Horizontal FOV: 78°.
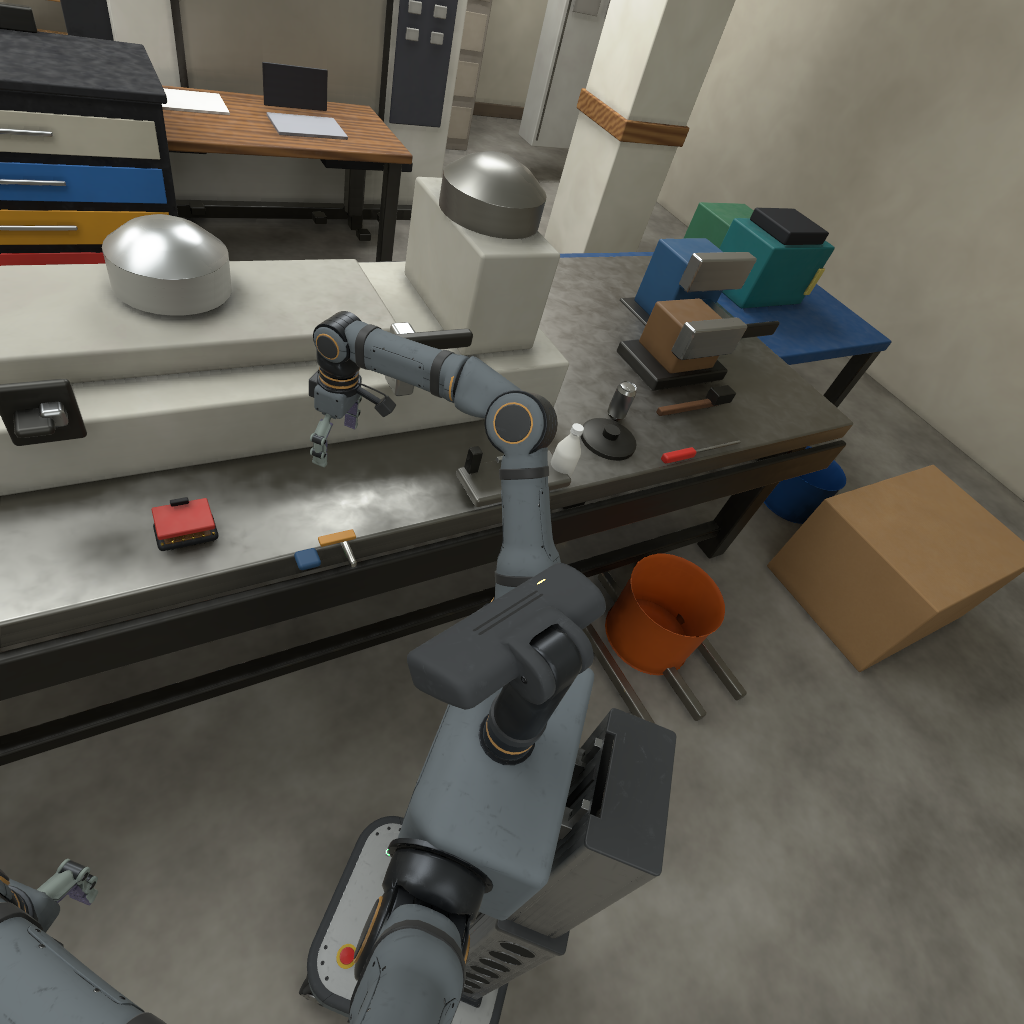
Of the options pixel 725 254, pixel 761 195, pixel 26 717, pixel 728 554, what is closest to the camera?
pixel 26 717

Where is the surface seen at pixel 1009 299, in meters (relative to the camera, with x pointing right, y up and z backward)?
(3.000, 1.282, -3.804)

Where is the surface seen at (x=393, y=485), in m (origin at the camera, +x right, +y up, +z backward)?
(-0.306, 0.068, -1.629)

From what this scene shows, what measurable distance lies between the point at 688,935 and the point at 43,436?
2.101 metres

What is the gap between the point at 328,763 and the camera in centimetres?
195.3

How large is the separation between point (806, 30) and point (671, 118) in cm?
151.0

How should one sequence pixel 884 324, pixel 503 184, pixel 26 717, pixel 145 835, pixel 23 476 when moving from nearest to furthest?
pixel 23 476, pixel 503 184, pixel 145 835, pixel 26 717, pixel 884 324

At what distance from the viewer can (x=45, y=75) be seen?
2.424 metres

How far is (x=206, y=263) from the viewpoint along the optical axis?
1.435 meters

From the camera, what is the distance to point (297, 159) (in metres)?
3.960

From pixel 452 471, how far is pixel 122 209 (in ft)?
7.519

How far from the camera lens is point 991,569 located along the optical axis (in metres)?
2.616

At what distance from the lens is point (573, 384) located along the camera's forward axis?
83.86 inches

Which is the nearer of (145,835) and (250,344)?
(250,344)

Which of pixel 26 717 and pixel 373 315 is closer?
pixel 373 315

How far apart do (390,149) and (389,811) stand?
328.9 cm

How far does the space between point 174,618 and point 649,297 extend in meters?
2.059

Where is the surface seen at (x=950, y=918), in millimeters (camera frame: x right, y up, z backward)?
(1455, -1349, -2092)

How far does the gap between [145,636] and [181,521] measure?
0.840ft

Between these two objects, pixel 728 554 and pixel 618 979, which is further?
pixel 728 554

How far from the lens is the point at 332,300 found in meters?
1.660

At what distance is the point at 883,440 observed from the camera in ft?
13.316

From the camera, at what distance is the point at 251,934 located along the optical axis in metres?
1.631
